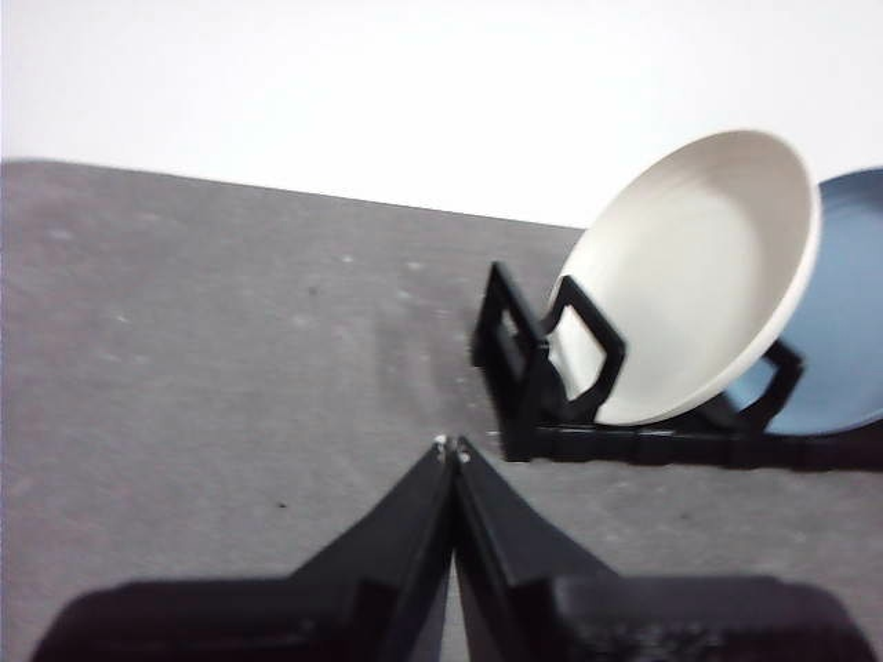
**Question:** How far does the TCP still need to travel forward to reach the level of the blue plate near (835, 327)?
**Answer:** 11.2 in.

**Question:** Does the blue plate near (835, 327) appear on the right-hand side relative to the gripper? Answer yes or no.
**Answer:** Yes.

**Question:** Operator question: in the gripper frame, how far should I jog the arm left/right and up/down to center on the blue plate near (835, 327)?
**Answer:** 10.2 in to the right / 2.9 in down.

